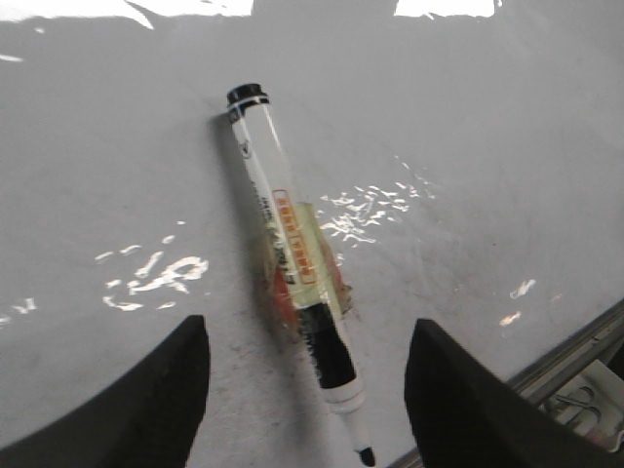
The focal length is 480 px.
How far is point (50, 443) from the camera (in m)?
0.064
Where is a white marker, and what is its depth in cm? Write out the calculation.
Pixel: (289, 226)
Endpoints: (285, 282), (328, 268)
Apparent span = √((328 - 285)² + (282 - 268)²) = 45 px
True span ≈ 1.6 cm
Depth = focal length × true span / apparent span = 480 × 1.6 / 45 = 17.1 cm
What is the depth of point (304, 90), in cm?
19.7
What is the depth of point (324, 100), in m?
0.202
